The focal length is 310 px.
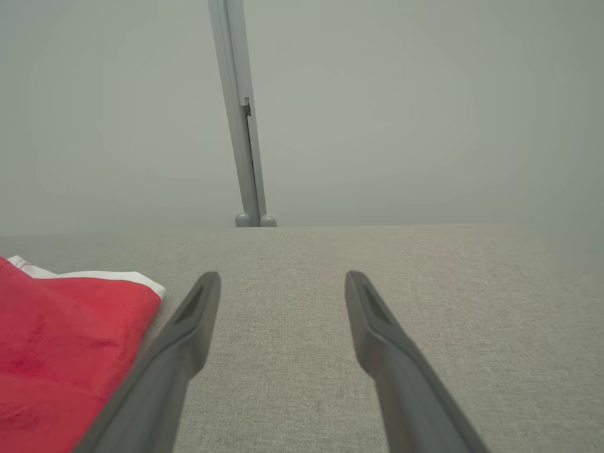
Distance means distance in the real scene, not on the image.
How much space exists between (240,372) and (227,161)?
1.866 ft

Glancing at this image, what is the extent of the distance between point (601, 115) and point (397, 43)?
39.7 centimetres

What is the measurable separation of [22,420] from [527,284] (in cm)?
43.3

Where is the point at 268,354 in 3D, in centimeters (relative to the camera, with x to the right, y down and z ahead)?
(-2.7, 10.5, 24.4)

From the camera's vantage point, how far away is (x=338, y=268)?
34.8cm

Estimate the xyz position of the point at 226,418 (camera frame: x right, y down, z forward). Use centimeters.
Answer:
(-5.2, 13.3, 20.0)

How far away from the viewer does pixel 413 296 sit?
1.008 feet

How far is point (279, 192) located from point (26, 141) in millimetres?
637

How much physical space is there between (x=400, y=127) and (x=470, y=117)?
0.412 feet

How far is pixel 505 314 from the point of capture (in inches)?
11.23

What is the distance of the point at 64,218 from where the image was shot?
32.30 inches

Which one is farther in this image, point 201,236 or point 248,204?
point 248,204

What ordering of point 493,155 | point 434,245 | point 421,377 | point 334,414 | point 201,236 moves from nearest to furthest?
point 421,377
point 334,414
point 434,245
point 201,236
point 493,155

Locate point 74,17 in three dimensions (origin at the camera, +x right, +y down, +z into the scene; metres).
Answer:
(-0.444, -0.411, 0.587)

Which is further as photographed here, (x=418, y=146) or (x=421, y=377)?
(x=418, y=146)

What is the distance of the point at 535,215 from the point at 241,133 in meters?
0.66

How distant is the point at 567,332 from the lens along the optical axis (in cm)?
26.6

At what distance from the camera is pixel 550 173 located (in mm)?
659

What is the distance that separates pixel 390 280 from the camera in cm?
32.9

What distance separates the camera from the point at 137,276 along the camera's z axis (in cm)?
28.3

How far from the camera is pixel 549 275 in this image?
1.099ft

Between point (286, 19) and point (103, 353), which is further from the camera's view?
point (286, 19)

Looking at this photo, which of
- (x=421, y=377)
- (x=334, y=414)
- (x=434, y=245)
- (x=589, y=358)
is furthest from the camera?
(x=434, y=245)
